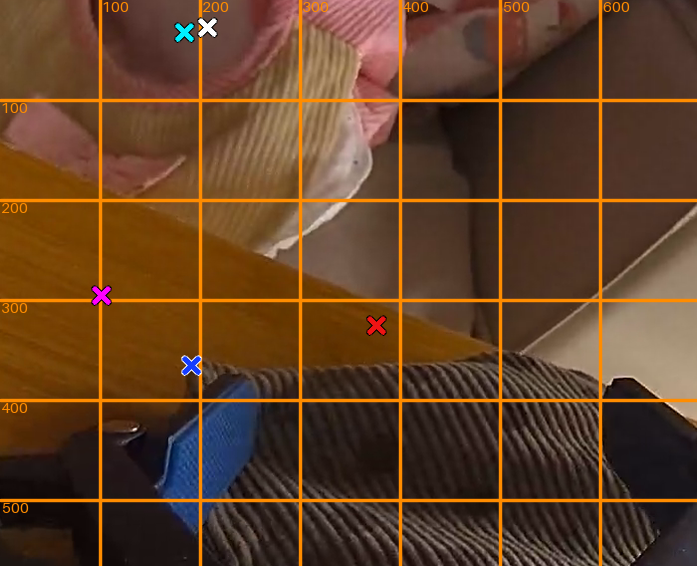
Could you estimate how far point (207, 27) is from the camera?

approx. 0.304m

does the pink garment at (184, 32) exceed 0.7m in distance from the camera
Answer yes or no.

no

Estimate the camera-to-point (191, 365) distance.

approx. 0.194m

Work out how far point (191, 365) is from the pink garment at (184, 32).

approx. 0.174m

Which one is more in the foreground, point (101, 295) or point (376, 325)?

point (101, 295)

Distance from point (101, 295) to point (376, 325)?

approx. 0.099m

